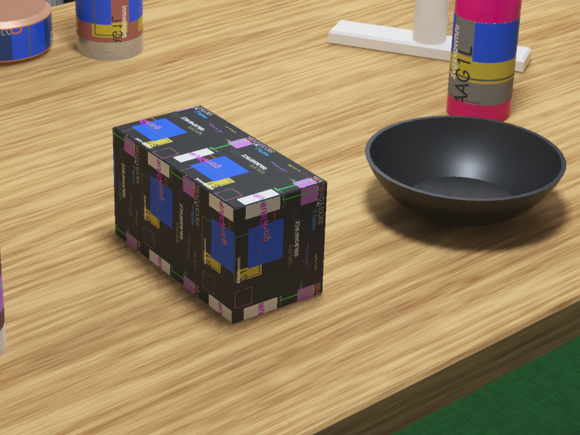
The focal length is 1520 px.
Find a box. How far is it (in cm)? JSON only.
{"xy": [220, 212], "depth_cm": 82.3}
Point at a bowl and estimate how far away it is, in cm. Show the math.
Location: (464, 168)
Endpoints: (372, 170), (565, 170)
Span in the image = 565 − 372 = 193 px
True span ≈ 12.1 cm
Depth = focal length × true span / span in the image = 1520 × 12.1 / 193 = 95.3 cm
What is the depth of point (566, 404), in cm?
234.2
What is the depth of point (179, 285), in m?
0.880
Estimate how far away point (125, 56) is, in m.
1.190
